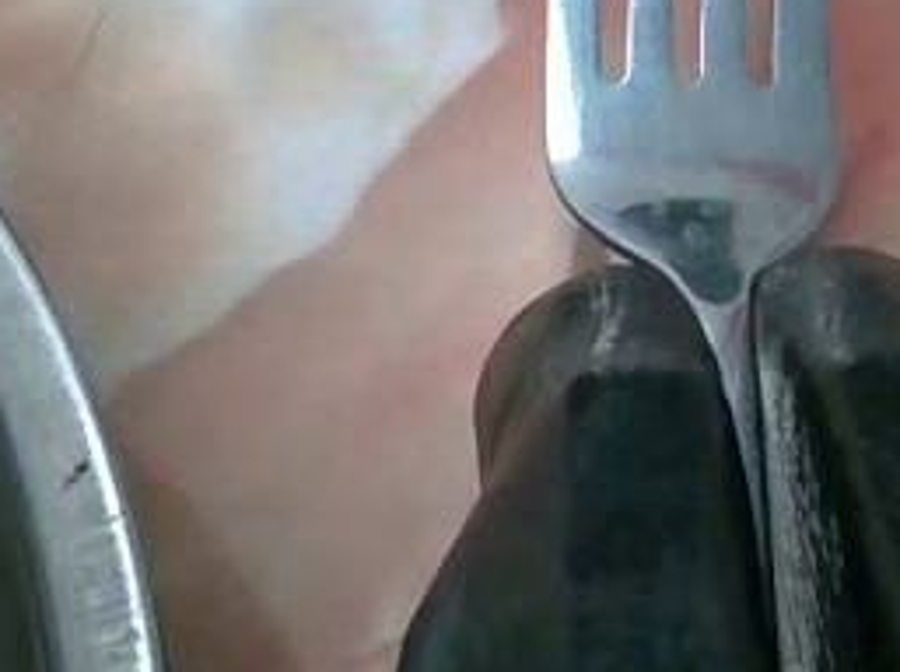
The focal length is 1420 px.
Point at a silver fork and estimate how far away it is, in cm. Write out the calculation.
Location: (705, 176)
Endpoints: (548, 101), (831, 101)
Span in the image = 831 - 548 = 283 px
True span ≈ 2.6 cm
Distance = focal length × true span / span in the image = 1420 × 2.6 / 283 = 13.0 cm
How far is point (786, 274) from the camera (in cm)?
10.7
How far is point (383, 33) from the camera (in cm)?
13.8
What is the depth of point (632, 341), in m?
0.095
